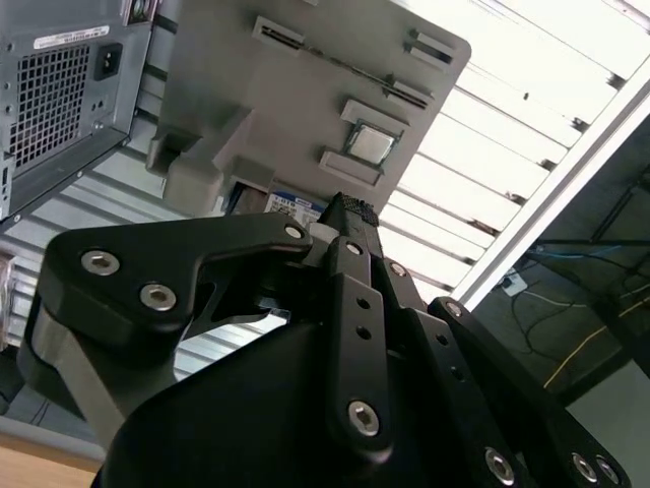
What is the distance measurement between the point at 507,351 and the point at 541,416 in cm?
2.5

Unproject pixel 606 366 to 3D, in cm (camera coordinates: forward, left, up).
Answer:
(160.9, -114.7, -50.7)

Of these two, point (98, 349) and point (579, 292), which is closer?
point (98, 349)

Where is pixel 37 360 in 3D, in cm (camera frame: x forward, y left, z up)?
(8.2, 5.9, -2.4)

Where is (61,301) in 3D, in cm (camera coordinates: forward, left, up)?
(7.0, 4.6, -1.1)

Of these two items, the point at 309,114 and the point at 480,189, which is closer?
the point at 309,114

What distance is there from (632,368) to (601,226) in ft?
2.239

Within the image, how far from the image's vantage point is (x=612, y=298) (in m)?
1.414

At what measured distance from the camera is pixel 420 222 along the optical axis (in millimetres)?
399

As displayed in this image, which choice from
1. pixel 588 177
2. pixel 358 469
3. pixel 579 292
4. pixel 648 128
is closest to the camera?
pixel 358 469

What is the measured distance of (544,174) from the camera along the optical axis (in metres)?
0.367

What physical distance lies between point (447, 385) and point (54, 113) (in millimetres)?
289

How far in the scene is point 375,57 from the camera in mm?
314

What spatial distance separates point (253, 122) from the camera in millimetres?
347

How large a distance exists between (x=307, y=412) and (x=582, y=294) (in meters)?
1.638

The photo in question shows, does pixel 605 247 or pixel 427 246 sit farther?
pixel 605 247

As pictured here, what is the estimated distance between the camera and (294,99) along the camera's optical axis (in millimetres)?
334

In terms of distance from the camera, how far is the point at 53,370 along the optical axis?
0.081 metres

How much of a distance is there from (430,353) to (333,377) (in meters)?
0.029

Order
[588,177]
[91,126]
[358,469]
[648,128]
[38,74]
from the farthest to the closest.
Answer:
[648,128] → [588,177] → [91,126] → [38,74] → [358,469]

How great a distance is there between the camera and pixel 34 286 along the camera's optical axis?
46.6 cm

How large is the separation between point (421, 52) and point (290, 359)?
0.903 feet

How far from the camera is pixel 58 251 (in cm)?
7.2
